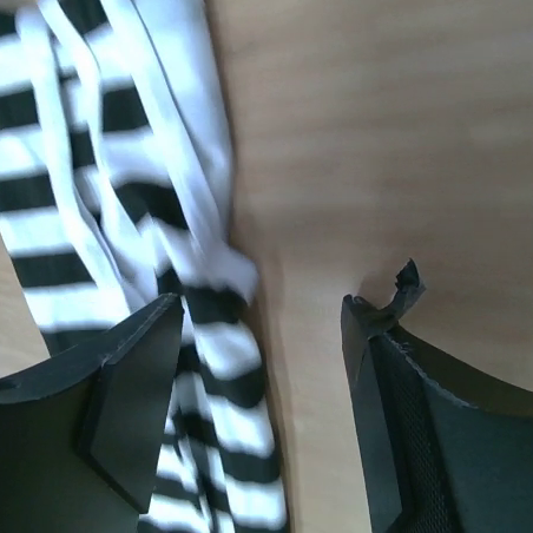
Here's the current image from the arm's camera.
tool tip to the striped cloth at (107, 172) along axis: 0.050 metres.
the striped cloth at (107, 172) L/R: Left.
